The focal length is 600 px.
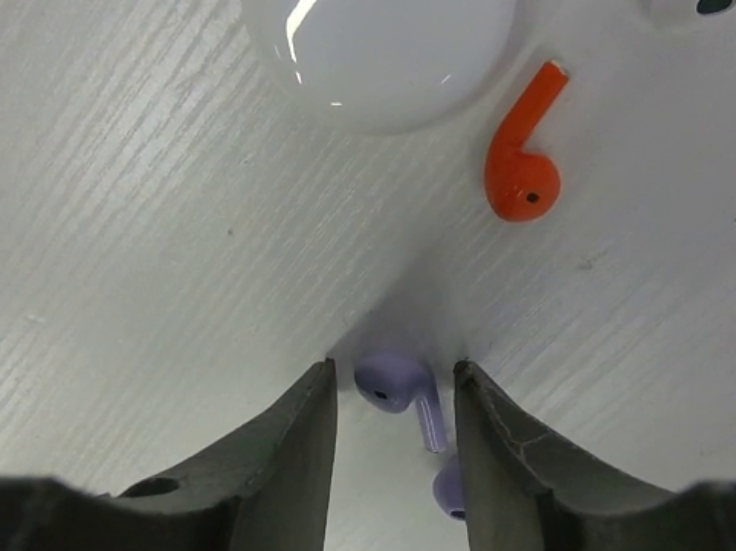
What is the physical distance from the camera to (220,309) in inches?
5.72

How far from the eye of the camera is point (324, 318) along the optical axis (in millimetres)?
145

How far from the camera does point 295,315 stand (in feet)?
0.475

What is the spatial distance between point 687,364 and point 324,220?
96mm

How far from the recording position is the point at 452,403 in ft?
0.496

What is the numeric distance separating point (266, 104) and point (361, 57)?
0.031 metres

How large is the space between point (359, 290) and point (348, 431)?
0.040 m

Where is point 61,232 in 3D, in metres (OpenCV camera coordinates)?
(-0.070, -0.010, 0.141)

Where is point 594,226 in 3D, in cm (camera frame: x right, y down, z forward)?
(5.1, -1.1, 13.2)

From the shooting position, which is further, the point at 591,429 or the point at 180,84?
the point at 591,429

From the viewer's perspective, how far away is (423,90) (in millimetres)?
107

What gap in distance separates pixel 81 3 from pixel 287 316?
7.7cm

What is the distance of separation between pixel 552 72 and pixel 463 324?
5.9 centimetres

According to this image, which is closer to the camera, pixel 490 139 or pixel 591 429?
pixel 490 139

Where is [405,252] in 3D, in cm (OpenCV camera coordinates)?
(0.9, -0.5, 13.7)

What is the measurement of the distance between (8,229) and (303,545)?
10.1cm

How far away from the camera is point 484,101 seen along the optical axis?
0.124 meters

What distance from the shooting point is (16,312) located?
14.9cm

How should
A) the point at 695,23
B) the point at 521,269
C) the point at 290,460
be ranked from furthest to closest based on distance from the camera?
the point at 521,269 → the point at 695,23 → the point at 290,460

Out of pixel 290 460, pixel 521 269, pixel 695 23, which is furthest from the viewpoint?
pixel 521 269

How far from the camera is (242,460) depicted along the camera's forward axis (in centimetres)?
8.5

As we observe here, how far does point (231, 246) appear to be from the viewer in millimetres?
140

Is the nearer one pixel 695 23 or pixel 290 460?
pixel 290 460
